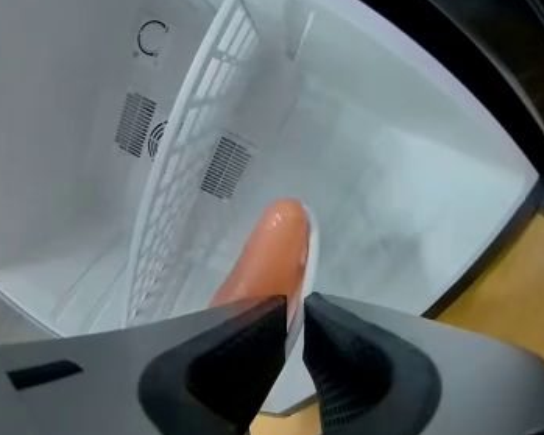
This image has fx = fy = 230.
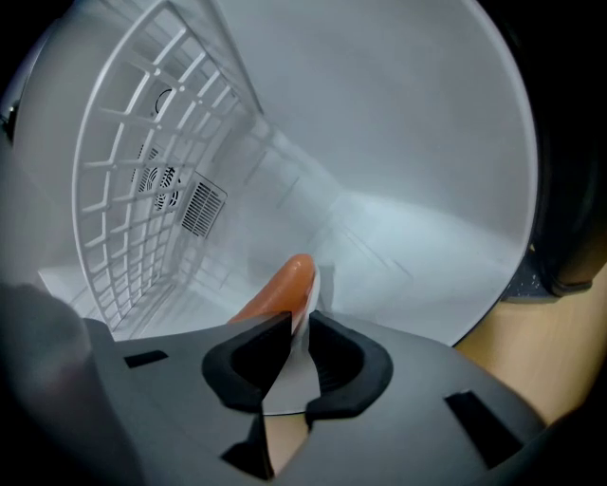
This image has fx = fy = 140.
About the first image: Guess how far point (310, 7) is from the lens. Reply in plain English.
Point (310, 7) sits 0.077 m from the camera.
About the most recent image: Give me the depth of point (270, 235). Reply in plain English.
The distance from the camera to point (270, 235) is 0.237 m.
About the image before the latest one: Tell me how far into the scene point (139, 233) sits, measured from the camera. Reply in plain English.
Measured from the camera, point (139, 233) is 0.180 m away.
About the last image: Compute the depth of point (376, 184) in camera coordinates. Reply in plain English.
Relative to the camera, point (376, 184) sits at a depth of 0.118 m.
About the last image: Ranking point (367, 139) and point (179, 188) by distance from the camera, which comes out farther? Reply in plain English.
Between point (367, 139) and point (179, 188), the more distant from the lens is point (179, 188).
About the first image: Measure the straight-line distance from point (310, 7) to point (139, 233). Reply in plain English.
The straight-line distance between point (310, 7) and point (139, 233) is 0.190 m.
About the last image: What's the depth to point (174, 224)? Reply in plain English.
Point (174, 224) lies at roughly 0.212 m from the camera.
